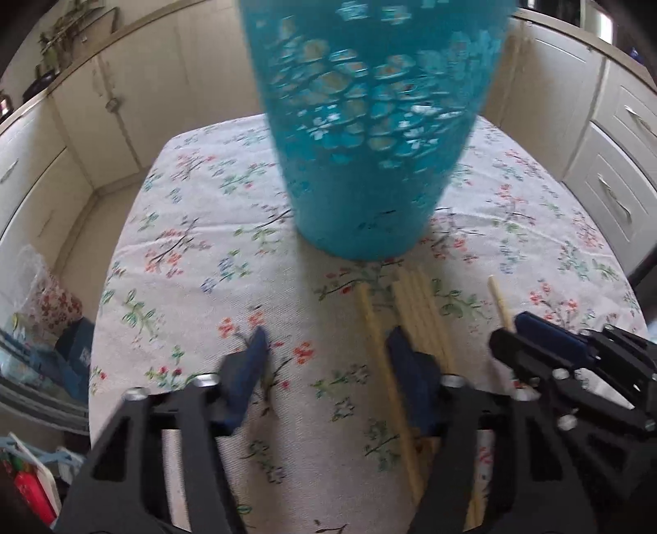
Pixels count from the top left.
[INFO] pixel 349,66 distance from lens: 2.4 inches.
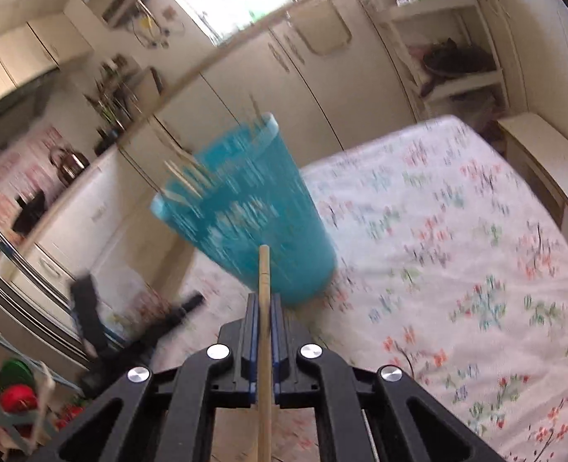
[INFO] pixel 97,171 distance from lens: 44.3 inches.
